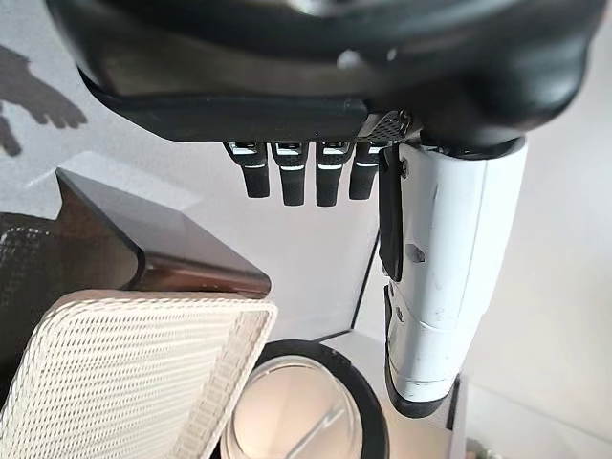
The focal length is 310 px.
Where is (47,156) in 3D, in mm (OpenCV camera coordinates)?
(-406, -106, 463)

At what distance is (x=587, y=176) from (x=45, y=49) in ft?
5.01

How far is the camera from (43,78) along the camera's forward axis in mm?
442

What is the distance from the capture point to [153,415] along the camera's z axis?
0.42 m

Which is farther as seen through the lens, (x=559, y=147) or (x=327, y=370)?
(x=559, y=147)

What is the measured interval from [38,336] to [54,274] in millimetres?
320

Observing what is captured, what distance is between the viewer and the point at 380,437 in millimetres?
616

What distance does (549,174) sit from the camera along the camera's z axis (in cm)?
114.5

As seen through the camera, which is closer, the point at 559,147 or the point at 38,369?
the point at 38,369

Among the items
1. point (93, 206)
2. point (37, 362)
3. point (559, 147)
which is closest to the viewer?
point (37, 362)

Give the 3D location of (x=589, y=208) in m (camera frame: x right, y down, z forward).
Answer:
(1.006, -0.063, 1.131)

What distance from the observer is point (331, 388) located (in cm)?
68.3

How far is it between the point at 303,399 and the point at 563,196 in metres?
1.17

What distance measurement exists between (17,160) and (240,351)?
424 millimetres

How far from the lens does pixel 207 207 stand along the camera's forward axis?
29.85 inches

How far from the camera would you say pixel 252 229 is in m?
0.91

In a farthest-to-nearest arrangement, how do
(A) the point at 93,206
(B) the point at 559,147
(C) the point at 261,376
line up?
(B) the point at 559,147
(C) the point at 261,376
(A) the point at 93,206

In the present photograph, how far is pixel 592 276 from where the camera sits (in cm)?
118.2

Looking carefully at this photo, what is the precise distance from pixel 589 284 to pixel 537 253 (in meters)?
0.21

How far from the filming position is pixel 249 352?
482 millimetres

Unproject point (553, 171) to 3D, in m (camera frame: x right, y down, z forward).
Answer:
(0.875, -0.201, 1.138)

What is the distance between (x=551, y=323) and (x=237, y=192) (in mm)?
1361

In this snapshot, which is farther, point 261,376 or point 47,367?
point 261,376
